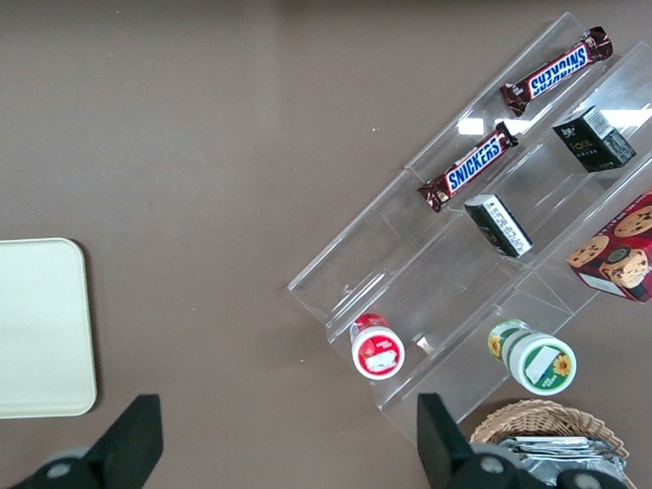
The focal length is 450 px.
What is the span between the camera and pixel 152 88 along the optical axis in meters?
0.599

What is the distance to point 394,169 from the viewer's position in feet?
2.010

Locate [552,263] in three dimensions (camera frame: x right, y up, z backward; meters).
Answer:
(0.267, -0.022, -0.534)

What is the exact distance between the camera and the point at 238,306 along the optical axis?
62.8 centimetres

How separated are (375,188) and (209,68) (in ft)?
0.894

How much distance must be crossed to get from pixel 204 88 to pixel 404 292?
38.7 centimetres

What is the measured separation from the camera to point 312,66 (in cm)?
59.7

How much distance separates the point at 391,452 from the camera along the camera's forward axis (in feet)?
2.140

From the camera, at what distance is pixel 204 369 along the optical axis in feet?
2.088

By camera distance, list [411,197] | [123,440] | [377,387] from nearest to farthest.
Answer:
[123,440], [377,387], [411,197]

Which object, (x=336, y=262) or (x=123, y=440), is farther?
(x=336, y=262)

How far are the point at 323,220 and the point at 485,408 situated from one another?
34.9cm

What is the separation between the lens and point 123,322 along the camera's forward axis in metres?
0.629

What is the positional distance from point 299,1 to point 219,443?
617mm

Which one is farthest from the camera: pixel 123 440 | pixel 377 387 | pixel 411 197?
pixel 411 197

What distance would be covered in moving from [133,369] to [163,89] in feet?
1.278

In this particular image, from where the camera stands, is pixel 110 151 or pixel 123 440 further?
pixel 110 151

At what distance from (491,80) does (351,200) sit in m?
0.244

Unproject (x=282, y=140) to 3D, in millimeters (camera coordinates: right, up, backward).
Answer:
(-59, 140, -607)

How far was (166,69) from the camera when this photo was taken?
0.596 metres

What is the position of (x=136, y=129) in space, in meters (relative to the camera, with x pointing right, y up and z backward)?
(-0.255, 0.155, -0.604)

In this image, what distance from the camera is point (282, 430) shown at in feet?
2.115

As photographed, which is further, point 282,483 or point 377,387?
point 282,483
